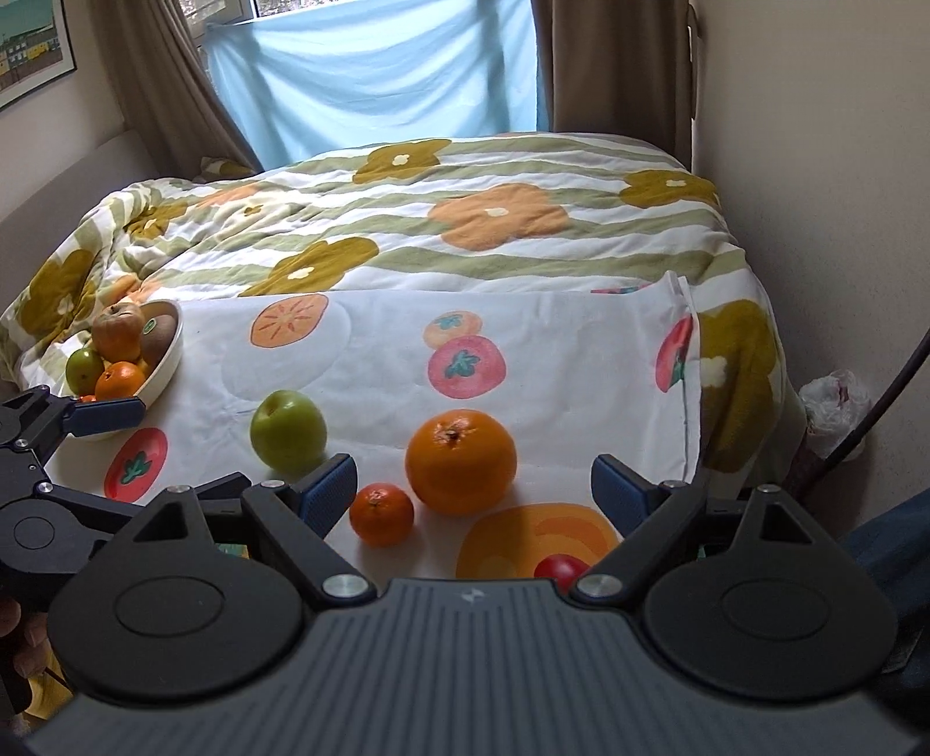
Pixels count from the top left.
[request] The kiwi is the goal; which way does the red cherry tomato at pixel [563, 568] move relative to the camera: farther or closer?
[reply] farther
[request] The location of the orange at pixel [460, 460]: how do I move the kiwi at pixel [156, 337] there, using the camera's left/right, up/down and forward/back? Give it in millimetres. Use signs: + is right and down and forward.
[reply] (305, 72, -131)
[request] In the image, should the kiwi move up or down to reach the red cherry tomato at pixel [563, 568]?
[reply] down
